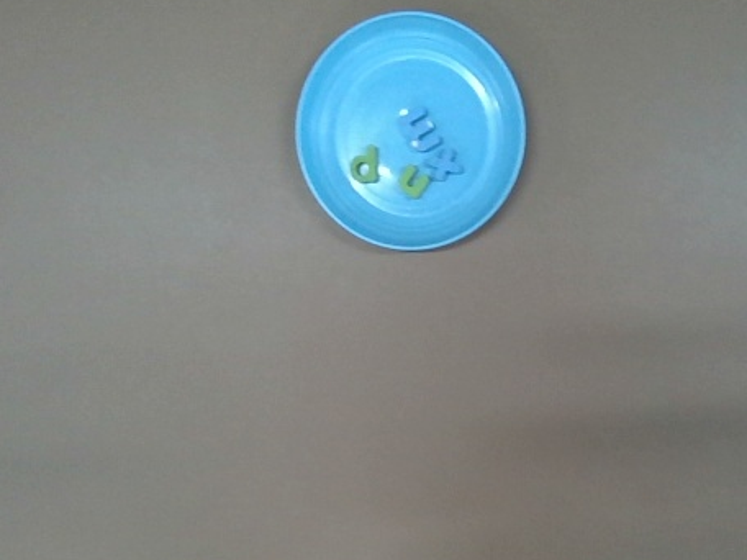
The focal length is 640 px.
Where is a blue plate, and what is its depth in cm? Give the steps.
Location: (411, 123)
Edge pixels: (411, 12), (411, 249)
Size in pixels = 249 - 12 = 237 px
Actual size ≈ 19.9 cm
Depth = focal length · actual size / size in pixels = 640 · 19.9 / 237 = 53.7 cm
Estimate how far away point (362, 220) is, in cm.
57.3
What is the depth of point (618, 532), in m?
0.641
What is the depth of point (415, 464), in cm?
63.0
